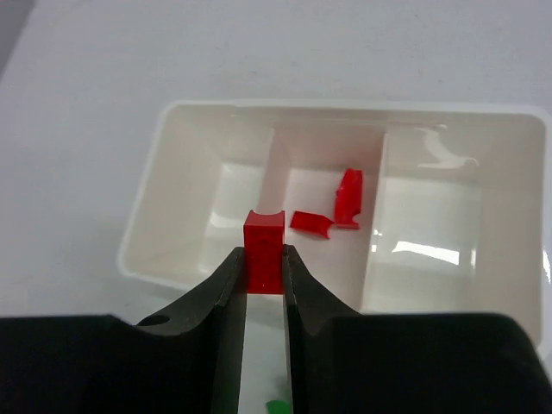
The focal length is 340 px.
| range to the spot at (78, 216) | 15 inches. |
| range to the white tray @ (345, 109) | 9 inches. |
| range to the spot at (258, 228) | 5 inches. |
| range to the spot at (392, 40) | 13 inches. |
| range to the spot at (248, 20) | 16 inches. |
